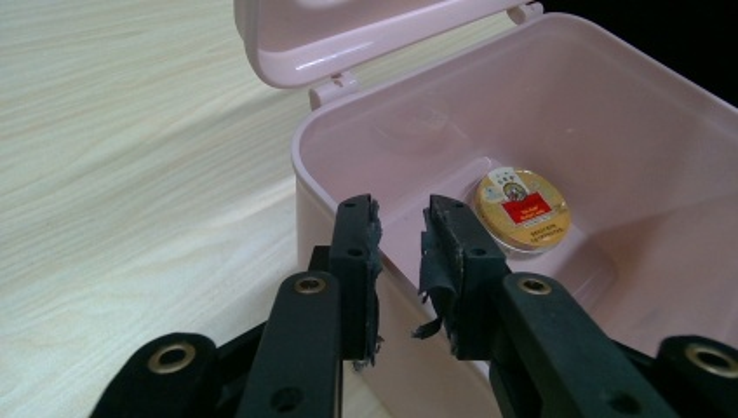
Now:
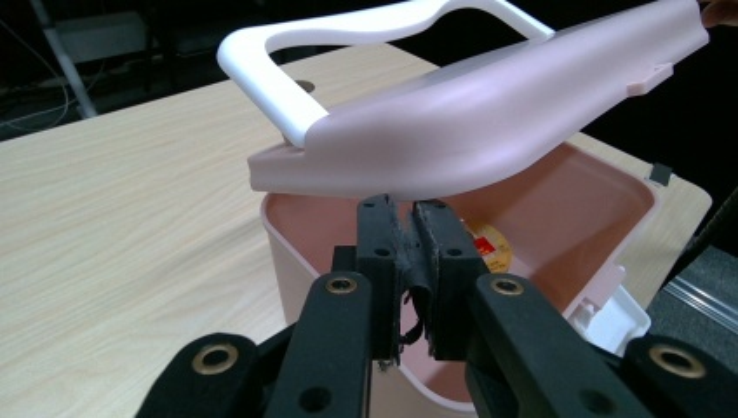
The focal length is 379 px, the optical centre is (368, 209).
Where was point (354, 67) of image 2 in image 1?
out of view
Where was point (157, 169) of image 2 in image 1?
[120, 69]
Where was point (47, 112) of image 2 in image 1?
out of view
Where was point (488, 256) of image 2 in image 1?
[543, 219]
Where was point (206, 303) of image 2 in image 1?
[192, 255]
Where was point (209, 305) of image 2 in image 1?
[197, 258]
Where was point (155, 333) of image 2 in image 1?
[126, 292]
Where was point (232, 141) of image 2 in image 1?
[219, 41]
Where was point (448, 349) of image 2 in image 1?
on the gripper
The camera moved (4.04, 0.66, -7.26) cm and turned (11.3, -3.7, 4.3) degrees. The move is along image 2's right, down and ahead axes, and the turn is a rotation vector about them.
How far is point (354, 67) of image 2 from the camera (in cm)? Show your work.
In image 1: out of view, so can't triangulate
Depth ≈ 65.5 cm
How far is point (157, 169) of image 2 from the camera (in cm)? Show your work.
In image 1: (120, 69)
Lens distortion: small
With the camera's turn undone = (120, 69) rotated by (-11.3, 3.7, -4.3) degrees = (157, 169)
Shift in x = 157 - 157 = 0 px, too small to triangulate
Depth ≈ 42.0 cm
